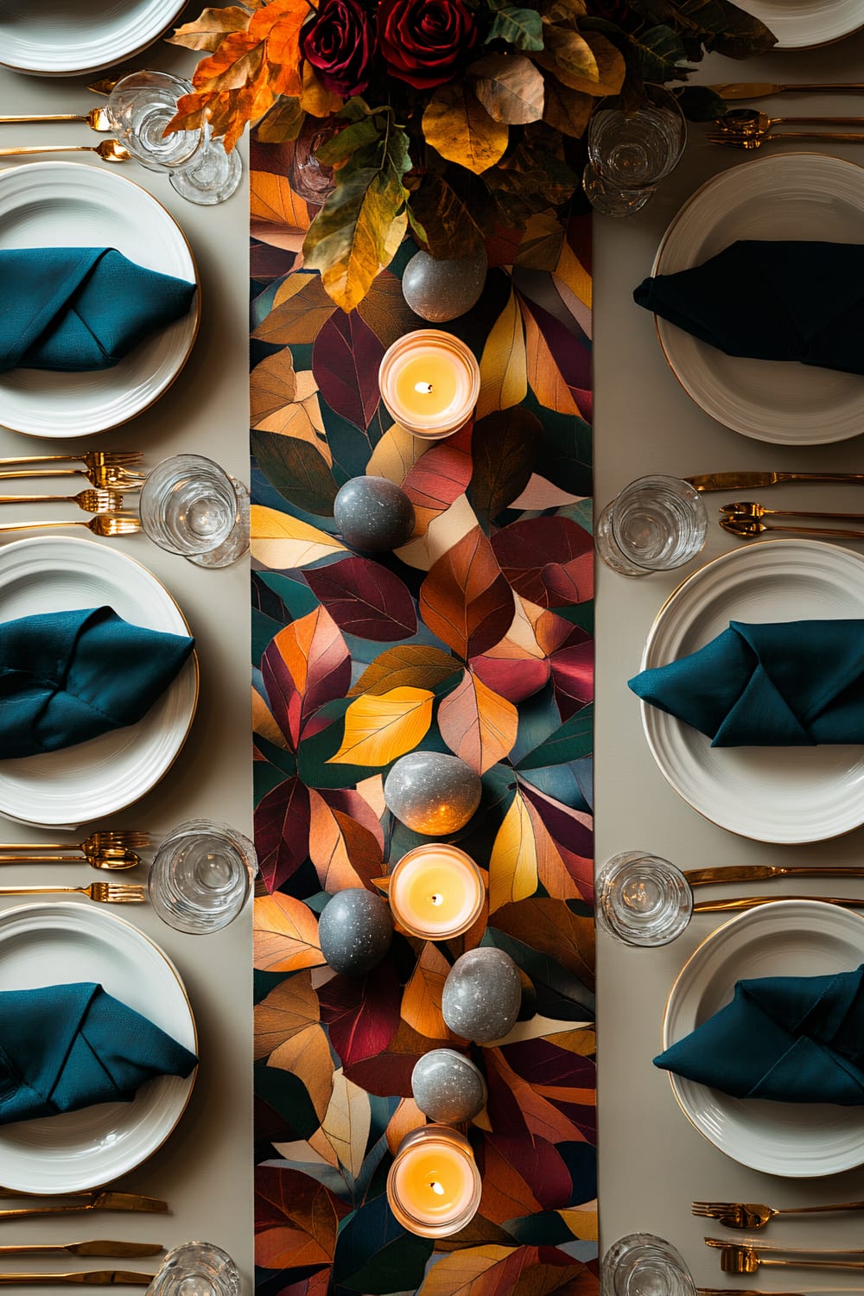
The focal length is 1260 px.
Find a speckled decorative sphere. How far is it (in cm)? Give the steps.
Position in the image: (431, 792)
Opposite edges: (384, 782), (479, 803)
Size in pixels = √((479 − 384)² + (803 − 782)²) = 97 px
Real size ≈ 7.5 cm
Distance = focal length × real size / size in pixels = 1260 × 7.5 / 97 = 97.4 cm
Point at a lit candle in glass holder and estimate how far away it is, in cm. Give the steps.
Position in the image: (429, 383)
Opposite edges: (417, 329), (441, 435)
Size in pixels = √((441 − 417)² + (435 − 329)²) = 109 px
Real size ≈ 8.8 cm
Distance = focal length × real size / size in pixels = 1260 × 8.8 / 109 = 101.7 cm
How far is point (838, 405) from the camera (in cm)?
104.1
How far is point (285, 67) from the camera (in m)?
0.873
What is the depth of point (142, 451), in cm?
106.5
